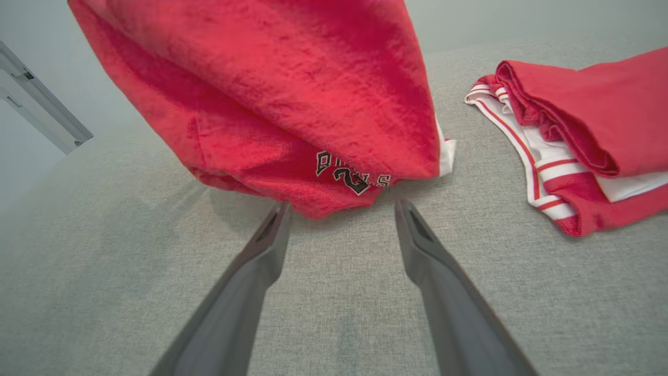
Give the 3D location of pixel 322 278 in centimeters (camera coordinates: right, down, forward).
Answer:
(-0.8, 6.4, 18.0)

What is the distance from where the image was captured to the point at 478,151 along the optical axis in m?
0.218

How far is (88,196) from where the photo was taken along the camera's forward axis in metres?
0.329

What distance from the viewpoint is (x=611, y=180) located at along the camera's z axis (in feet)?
0.514

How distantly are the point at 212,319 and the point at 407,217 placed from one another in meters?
0.069

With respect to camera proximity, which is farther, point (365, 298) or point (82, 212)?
point (82, 212)

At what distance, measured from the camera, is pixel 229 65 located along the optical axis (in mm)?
130

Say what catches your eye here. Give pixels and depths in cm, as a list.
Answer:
- garment [293, 104]: 14.3 cm

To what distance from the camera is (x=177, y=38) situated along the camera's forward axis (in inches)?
4.78

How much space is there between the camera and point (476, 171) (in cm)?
20.5

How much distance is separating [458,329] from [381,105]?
0.133 metres

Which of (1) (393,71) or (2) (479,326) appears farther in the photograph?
(1) (393,71)

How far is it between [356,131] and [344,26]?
0.188ft

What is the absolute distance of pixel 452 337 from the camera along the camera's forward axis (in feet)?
0.202

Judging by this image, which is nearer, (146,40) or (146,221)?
(146,40)

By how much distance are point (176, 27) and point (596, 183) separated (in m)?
0.263

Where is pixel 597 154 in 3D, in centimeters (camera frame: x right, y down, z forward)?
(16.8, -2.1, 15.7)

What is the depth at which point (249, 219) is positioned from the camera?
0.227 m
